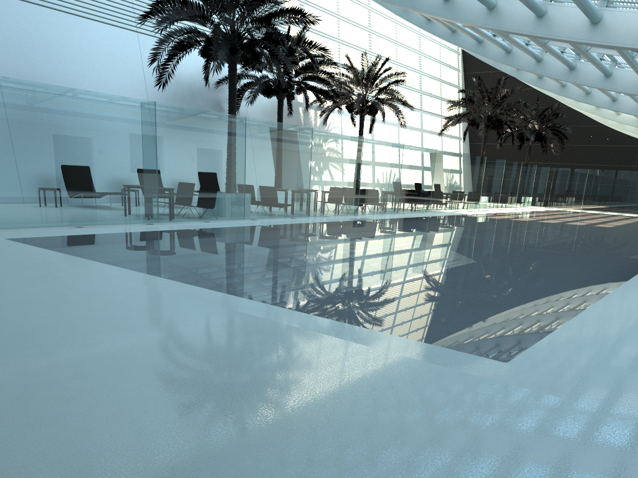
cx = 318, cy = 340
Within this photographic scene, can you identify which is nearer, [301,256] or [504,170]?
[301,256]

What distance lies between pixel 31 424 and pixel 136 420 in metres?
0.52

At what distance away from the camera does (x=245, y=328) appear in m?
4.71

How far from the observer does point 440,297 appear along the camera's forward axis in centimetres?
663

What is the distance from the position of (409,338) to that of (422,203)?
19454mm

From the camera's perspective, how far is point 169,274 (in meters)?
7.09

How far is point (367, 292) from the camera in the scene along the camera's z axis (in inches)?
264

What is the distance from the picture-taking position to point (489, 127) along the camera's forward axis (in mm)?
28860

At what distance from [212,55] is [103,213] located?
5.91 m

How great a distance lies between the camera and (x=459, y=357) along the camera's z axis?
4.37 meters

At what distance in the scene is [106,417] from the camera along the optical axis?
2915mm

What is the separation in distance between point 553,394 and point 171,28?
21.4m

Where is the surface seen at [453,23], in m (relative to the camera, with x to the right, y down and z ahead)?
(3.58, -8.42, 14.42)

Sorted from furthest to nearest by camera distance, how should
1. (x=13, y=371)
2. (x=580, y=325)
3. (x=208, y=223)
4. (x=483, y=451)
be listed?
(x=208, y=223) > (x=580, y=325) > (x=13, y=371) > (x=483, y=451)

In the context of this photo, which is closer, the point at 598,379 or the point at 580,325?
the point at 598,379

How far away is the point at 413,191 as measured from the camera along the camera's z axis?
72.9 ft

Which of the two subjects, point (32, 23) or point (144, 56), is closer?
point (32, 23)

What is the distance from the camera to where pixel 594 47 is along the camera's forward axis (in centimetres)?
1192

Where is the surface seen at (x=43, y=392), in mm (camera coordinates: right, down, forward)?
(-1610, 307, 3178)

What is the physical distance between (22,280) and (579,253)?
1100 centimetres

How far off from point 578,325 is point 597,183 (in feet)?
116

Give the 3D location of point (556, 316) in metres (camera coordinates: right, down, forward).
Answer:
(2.63, -0.26, 6.02)

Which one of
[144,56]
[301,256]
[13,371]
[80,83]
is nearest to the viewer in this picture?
[13,371]
